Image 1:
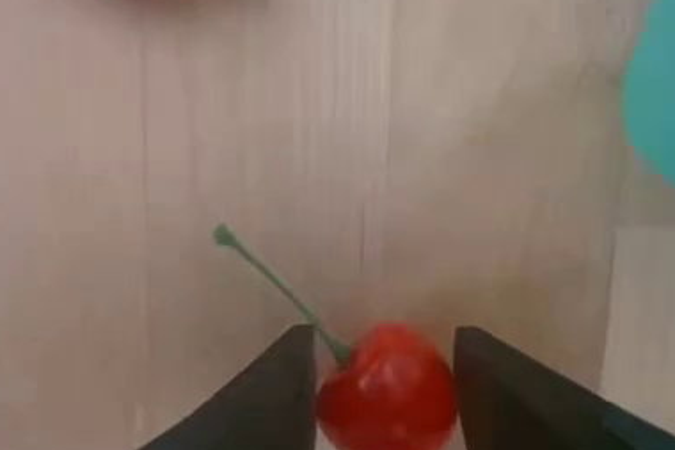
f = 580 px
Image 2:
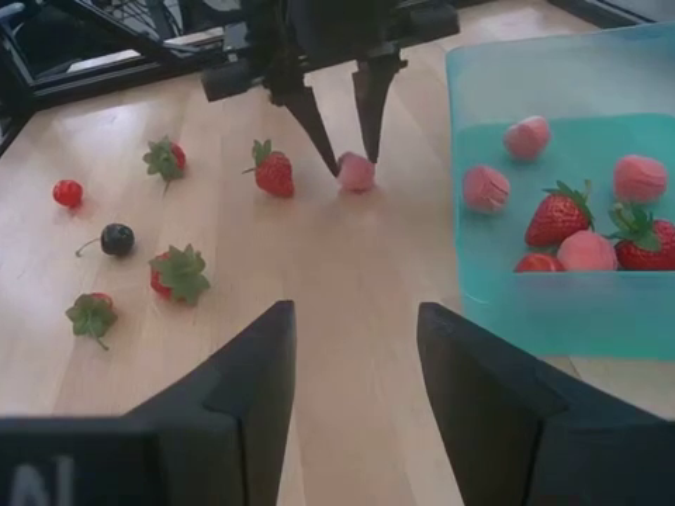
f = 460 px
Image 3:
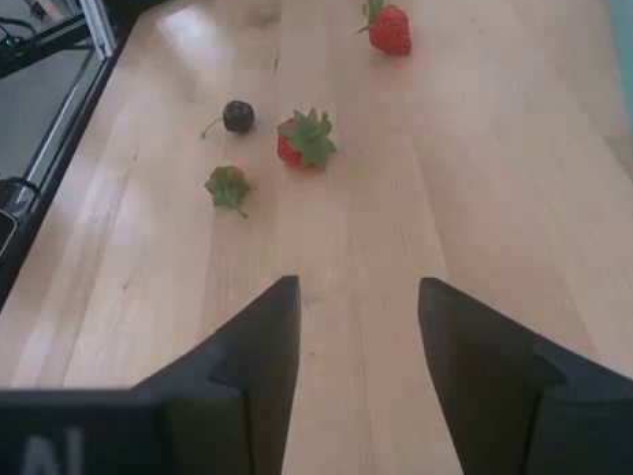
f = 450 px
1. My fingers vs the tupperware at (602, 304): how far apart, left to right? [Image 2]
4.5 inches right to line up with the tupperware at (602, 304).
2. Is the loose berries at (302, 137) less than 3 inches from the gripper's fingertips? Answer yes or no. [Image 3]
no
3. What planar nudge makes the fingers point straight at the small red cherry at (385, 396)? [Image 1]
Needs 0.1 inches right and 0.1 inches down to point at the small red cherry at (385, 396).
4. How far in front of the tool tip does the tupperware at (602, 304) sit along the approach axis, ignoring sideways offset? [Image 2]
3.2 inches or so.
